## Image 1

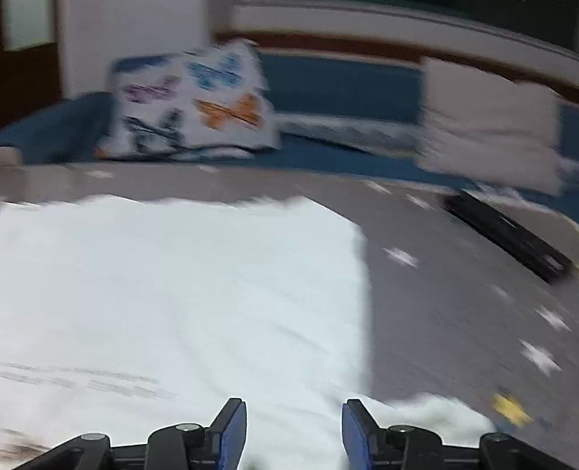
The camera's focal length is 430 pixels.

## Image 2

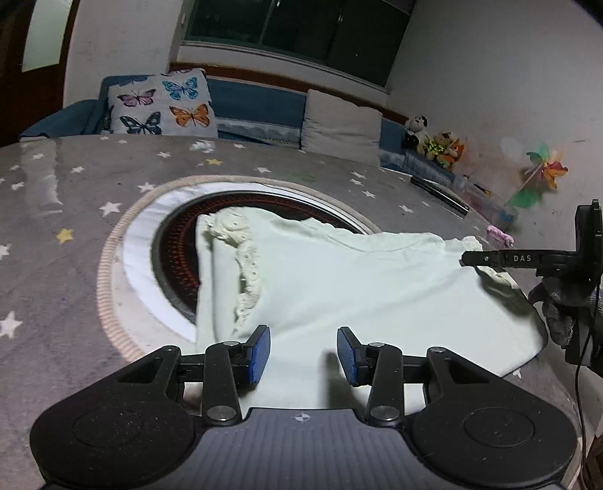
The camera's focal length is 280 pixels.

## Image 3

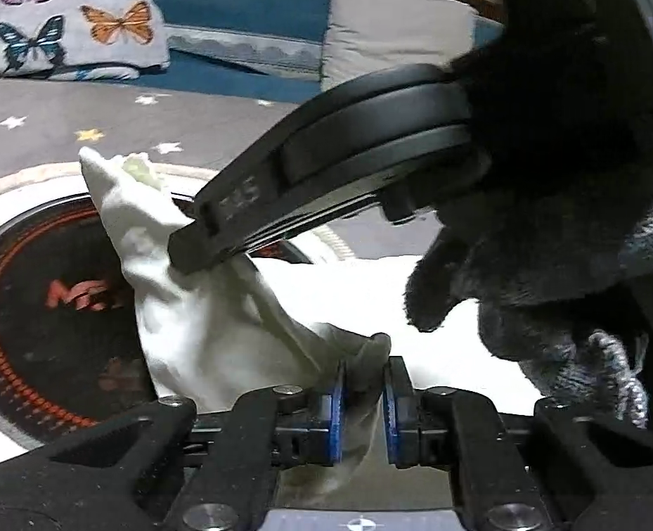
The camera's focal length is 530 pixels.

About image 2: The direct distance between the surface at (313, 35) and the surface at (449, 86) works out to 132.9 centimeters.
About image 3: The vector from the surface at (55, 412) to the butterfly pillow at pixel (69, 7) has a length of 150.2 centimeters.
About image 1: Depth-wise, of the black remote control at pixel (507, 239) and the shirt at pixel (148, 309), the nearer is the shirt.
